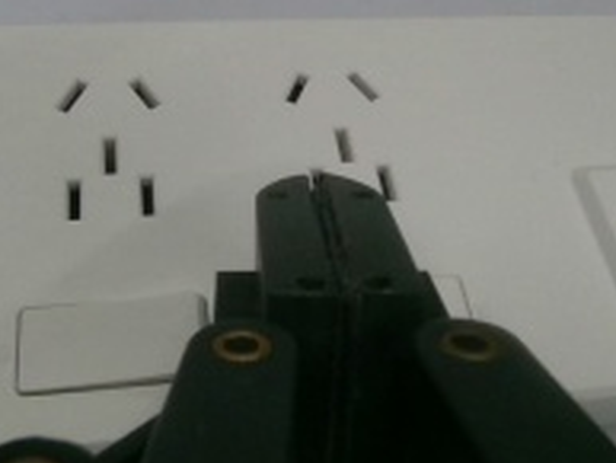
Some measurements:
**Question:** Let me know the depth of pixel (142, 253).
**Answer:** Close to 11.4cm.

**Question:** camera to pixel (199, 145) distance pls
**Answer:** The depth is 12.7cm.

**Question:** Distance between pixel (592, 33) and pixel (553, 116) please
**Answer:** Around 3.0cm.

